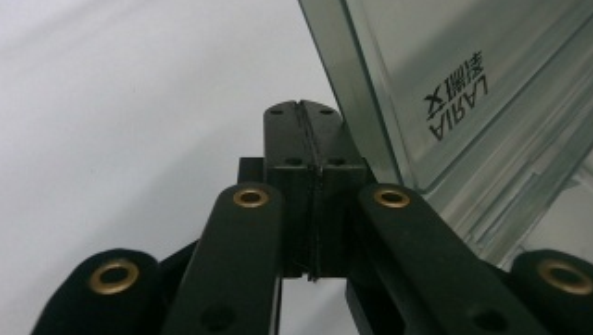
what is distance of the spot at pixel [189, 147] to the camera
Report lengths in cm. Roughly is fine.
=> About 14 cm from the camera.
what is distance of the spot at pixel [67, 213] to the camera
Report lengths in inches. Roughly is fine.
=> Estimated at 5 in.
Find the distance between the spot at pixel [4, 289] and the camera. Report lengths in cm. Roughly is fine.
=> The spot at pixel [4, 289] sits about 12 cm away.
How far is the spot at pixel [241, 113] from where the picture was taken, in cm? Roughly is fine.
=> It's 15 cm away.
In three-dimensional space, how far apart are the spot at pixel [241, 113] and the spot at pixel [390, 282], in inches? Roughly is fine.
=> approx 4 in
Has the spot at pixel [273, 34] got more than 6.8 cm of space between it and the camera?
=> Yes.
